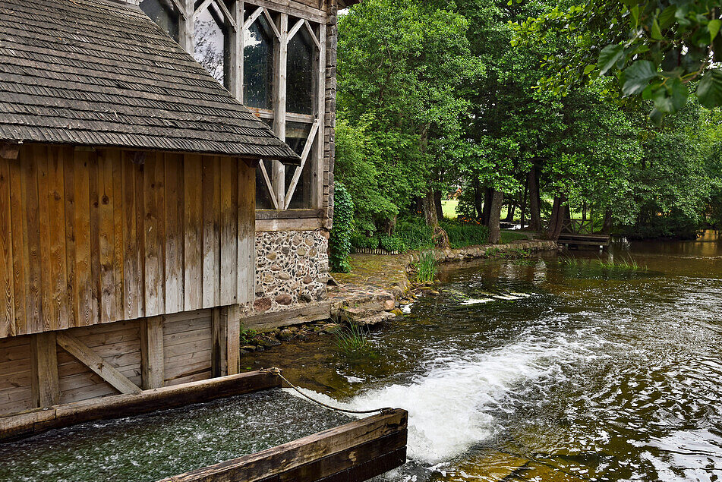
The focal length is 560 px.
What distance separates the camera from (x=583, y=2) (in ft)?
25.1

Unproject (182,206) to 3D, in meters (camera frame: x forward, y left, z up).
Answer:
(6.47, 2.06, 0.39)

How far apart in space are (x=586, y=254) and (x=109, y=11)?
21907 mm

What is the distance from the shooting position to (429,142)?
2110cm

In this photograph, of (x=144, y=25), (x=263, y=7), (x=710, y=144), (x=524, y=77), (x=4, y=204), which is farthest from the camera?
(x=710, y=144)

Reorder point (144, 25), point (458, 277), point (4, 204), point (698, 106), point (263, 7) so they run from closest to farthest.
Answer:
point (4, 204), point (144, 25), point (263, 7), point (458, 277), point (698, 106)

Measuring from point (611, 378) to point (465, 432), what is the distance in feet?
11.3

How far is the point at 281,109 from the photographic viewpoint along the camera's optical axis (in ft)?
34.2

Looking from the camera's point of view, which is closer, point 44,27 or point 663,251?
point 44,27

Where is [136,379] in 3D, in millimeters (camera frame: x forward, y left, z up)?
(6671, 2699, -1671)

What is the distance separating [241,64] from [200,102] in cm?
351

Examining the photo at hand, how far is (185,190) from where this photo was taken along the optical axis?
6.48 metres

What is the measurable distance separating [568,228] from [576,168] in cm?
754

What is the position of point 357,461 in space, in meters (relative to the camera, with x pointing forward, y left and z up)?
(5.42, 0.03, -2.18)

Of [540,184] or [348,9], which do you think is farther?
[540,184]

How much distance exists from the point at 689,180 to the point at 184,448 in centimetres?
2681

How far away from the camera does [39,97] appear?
17.6 feet

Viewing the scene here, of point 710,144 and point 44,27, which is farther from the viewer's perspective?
point 710,144

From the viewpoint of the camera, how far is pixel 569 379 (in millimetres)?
8912

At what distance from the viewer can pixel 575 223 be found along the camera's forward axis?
105 ft

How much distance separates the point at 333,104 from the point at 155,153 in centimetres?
559

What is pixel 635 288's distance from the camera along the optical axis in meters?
16.5

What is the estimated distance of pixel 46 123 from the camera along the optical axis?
5.13 metres
